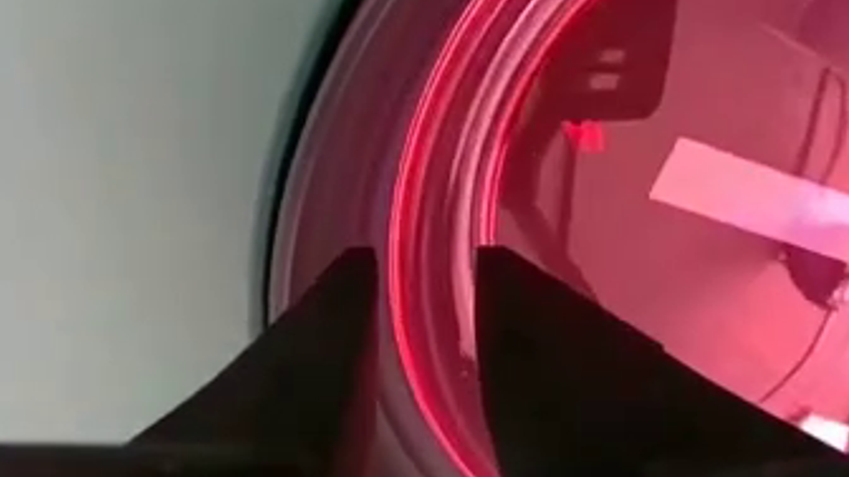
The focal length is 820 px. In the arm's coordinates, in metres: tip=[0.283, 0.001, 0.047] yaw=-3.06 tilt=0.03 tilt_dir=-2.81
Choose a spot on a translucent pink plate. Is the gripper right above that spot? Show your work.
Translucent pink plate: at (794, 155)
Going straight down, the gripper lands at: (398, 179)
Gap right in the image: about 0.068 m
Gap up in the image: about 0.005 m
Image right, in the arm's axes = (cos(yaw), sin(yaw)) = (cos(-3.06), sin(-3.06)) = (-0.997, -0.082)
Image up, in the arm's axes = (-sin(yaw), cos(yaw)) = (0.082, -0.997)
Move = gap right * image right + gap up * image up = 0.068 * (-0.997, -0.082) + 0.005 * (0.082, -0.997) = (-0.067, -0.011) m
Goal = tip + move = (0.283, 0.001) + (-0.067, -0.011) = (0.216, -0.010) m
Length of the move = sqrt((-0.067)^2 + (-0.011)^2) = 0.068 m
Lined up (within 0.02 m)? 0.068 >= 0.02, so no
